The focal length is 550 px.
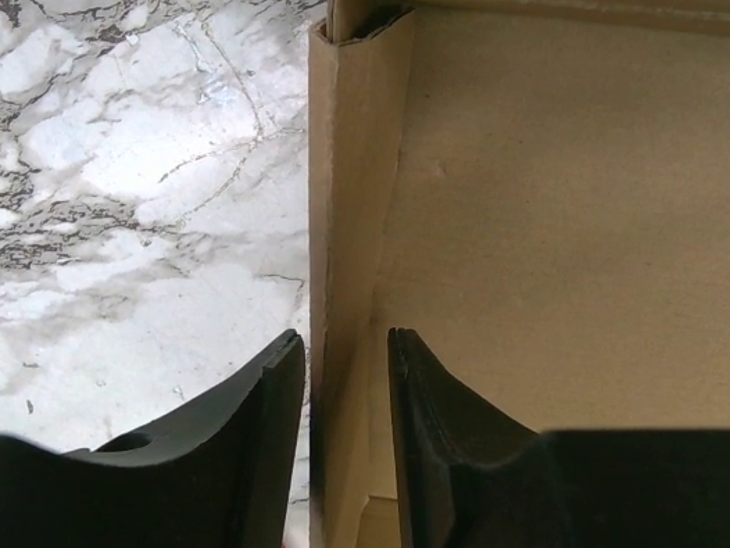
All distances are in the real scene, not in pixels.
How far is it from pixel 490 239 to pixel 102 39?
0.135 metres

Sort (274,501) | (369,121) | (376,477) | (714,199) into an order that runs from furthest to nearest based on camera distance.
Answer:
(376,477) → (714,199) → (369,121) → (274,501)

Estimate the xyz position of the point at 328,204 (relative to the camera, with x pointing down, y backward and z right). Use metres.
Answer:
(-0.014, -0.114, -0.008)

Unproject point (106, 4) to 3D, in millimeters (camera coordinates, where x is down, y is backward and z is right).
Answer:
(-83, -166, -79)

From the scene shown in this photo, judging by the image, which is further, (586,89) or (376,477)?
(376,477)

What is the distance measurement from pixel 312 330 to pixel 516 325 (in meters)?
0.074

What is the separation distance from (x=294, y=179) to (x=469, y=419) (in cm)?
11.6

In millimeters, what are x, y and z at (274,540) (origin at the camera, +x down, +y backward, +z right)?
(50, -103, -17)

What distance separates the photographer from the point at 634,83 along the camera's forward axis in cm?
13.4

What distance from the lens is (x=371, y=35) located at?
0.114 meters

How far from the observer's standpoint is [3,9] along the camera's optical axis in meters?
0.169

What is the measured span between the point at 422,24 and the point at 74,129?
4.72 inches

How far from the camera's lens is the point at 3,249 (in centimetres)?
19.8

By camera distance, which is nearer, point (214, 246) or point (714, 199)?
point (714, 199)

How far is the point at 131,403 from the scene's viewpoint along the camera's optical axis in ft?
0.706

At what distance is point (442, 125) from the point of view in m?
0.148

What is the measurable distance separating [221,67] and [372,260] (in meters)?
0.077

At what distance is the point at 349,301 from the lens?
14.2cm

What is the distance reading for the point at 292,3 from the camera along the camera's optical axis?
0.161 metres

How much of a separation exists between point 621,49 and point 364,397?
12.4 cm

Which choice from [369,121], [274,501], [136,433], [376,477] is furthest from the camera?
[376,477]

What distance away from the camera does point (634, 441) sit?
0.033 metres

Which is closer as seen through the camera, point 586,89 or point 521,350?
point 586,89
